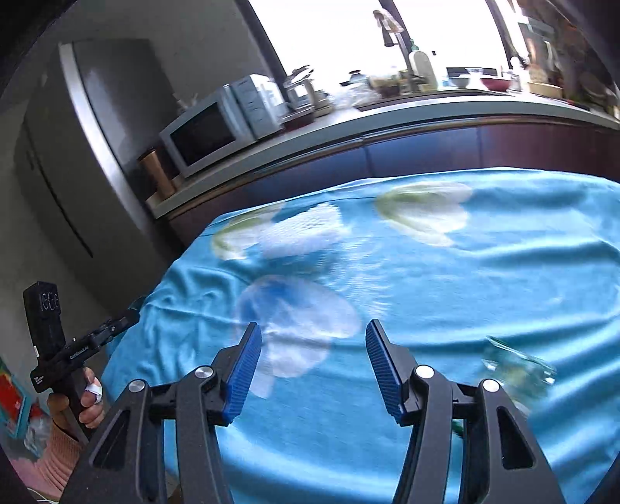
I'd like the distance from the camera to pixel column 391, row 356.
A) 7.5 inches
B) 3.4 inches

B) 3.4 inches

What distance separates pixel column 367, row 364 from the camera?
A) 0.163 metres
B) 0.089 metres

A) 0.163 metres

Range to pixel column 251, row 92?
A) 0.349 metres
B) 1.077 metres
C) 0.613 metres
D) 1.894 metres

C) 0.613 metres

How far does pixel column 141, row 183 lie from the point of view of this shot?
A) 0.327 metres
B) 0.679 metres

B) 0.679 metres

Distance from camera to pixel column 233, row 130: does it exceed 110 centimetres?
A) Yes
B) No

B) No

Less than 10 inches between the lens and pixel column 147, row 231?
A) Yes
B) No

B) No

